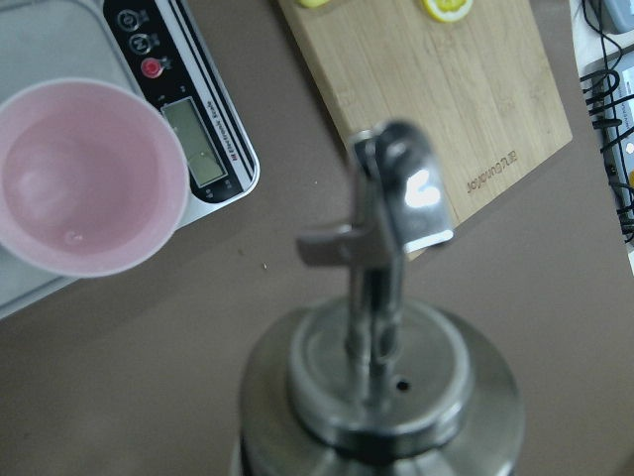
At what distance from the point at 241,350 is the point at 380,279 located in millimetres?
244

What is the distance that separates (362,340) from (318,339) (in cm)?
1.6

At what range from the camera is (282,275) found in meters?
0.349

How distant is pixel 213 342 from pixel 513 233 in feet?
1.021

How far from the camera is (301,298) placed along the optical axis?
0.358m

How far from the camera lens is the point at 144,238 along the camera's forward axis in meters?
0.212

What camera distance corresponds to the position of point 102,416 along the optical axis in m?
0.297

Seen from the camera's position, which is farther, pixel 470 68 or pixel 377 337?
pixel 470 68

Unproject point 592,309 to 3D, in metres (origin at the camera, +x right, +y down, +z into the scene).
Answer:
(0.313, 0.084, 0.522)

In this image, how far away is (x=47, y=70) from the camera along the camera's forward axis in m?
0.244

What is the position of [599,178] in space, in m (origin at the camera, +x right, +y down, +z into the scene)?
(0.318, -0.066, 0.517)

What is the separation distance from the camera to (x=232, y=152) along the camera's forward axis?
307 mm

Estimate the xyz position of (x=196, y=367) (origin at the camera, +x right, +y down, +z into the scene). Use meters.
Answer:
(-0.086, 0.092, 0.323)

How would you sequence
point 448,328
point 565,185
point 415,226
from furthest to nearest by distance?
point 565,185 > point 448,328 > point 415,226

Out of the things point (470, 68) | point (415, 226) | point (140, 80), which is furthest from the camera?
point (470, 68)

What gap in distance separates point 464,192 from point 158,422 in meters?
0.305

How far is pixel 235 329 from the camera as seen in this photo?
1.098 feet

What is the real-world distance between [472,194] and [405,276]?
95 millimetres

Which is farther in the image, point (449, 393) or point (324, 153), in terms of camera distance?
point (324, 153)

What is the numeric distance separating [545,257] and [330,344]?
16.46 inches

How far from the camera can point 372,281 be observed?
4.60 inches

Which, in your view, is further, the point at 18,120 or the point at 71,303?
the point at 71,303

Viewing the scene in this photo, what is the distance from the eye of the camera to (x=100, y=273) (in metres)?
0.183
